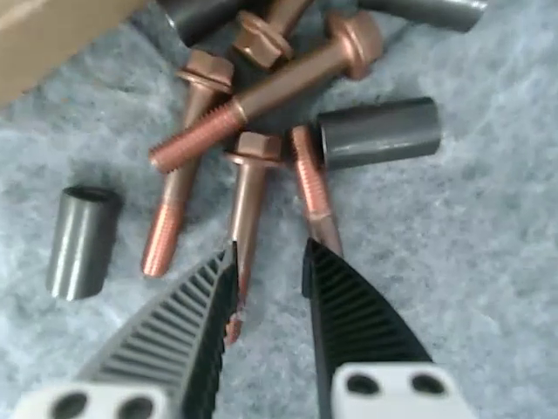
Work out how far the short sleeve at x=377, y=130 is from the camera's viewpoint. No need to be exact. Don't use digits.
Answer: Twelve centimetres.
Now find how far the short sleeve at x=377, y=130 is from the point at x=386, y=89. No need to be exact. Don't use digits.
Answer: Two centimetres.
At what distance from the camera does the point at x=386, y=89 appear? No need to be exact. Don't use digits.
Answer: Thirteen centimetres.
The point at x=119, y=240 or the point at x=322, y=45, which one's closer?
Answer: The point at x=322, y=45.
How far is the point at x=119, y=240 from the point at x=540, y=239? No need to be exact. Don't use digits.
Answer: Fifteen centimetres.
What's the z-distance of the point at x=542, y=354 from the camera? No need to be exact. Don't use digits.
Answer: Fourteen centimetres.
